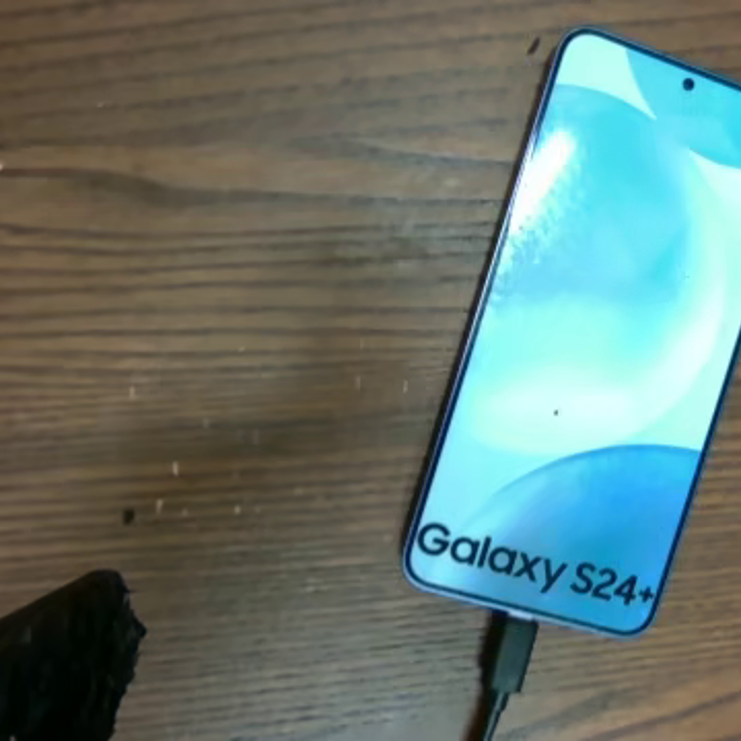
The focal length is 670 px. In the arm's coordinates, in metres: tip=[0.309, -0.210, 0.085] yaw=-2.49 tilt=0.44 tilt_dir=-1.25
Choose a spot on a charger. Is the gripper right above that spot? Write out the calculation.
Charger: pixel (505, 663)
Where the gripper would land: (406, 480)
Offset right in the picture ≈ 0.028 m
Offset up in the picture ≈ -0.052 m
Picture right, in the arm's axes = (cos(yaw), sin(yaw)) = (cos(-2.49), sin(-2.49)) = (-0.795, -0.606)
Picture up, in the arm's axes = (-sin(yaw), cos(yaw)) = (0.606, -0.795)
Move = offset right × picture right + offset up × picture up = 0.028 × (-0.795, -0.606) + (-0.052) × (0.606, -0.795) = (-0.054, 0.024) m
New position = tip + move = (0.309, -0.210) + (-0.054, 0.024) = (0.255, -0.186) m
Distance to move = √((-0.054)² + 0.024²) = 0.059 m
Lined up (within 0.02 m)? 0.059 ≥ 0.02, so no
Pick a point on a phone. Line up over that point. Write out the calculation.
Phone: pixel (614, 340)
Where the gripper would land: (406, 480)
Offset right in the picture ≈ 0.055 m
Offset up in the picture ≈ 0.040 m
Picture right, in the arm's axes = (cos(yaw), sin(yaw)) = (cos(-2.49), sin(-2.49)) = (-0.795, -0.606)
Picture up, in the arm's axes = (-sin(yaw), cos(yaw)) = (0.606, -0.795)
Move = offset right × picture right + offset up × picture up = 0.055 × (-0.795, -0.606) + 0.040 × (0.606, -0.795) = (-0.019, -0.065) m
New position = tip + move = (0.309, -0.210) + (-0.019, -0.065) = (0.290, -0.275) m
Distance to move = √((-0.019)² + (-0.065)²) = 0.068 m
Lined up already (within 0.02 m)? 0.068 ≥ 0.02, so no
